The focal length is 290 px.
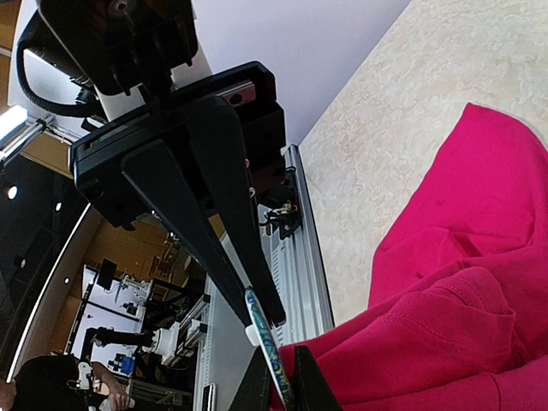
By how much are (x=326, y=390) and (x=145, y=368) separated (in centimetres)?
369.2

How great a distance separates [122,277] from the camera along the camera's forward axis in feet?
9.99

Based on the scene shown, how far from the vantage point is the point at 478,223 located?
0.25 m

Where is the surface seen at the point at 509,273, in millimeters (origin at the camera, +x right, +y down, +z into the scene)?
(174, 50, 165)

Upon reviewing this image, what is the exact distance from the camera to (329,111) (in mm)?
690

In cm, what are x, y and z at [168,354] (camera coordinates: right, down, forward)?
(-41.2, 56.7, 96.2)

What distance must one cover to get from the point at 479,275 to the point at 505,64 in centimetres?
31.8

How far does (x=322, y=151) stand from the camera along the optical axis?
637mm

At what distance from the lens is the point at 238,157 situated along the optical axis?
103 mm

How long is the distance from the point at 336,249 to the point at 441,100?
281mm

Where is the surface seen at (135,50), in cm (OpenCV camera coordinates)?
(-3.8, -4.2, 6.6)

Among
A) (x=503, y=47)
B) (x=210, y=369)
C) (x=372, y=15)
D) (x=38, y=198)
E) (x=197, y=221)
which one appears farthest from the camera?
(x=38, y=198)

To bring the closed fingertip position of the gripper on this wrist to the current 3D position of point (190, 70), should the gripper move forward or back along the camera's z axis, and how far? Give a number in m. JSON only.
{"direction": "forward", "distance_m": 0.030}

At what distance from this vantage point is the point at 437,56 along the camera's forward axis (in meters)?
0.39

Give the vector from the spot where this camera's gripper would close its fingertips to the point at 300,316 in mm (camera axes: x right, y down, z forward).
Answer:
(40, 130, 366)

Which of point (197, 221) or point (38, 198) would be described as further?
point (38, 198)

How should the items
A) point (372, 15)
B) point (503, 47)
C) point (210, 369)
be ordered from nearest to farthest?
point (503, 47) < point (372, 15) < point (210, 369)

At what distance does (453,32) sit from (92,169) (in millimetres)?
537

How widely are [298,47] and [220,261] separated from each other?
2.249 ft

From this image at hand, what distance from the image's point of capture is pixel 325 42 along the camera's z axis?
634 millimetres

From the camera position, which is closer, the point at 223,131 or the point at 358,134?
the point at 223,131

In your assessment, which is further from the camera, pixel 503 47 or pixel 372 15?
pixel 372 15

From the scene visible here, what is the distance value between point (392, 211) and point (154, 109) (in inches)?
13.42

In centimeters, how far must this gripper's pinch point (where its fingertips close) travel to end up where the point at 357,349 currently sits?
3.6

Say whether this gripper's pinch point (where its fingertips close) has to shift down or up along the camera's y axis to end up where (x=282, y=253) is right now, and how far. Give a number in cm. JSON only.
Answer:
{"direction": "down", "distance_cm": 4.5}

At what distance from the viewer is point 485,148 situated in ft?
0.87

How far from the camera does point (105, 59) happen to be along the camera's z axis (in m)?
0.06
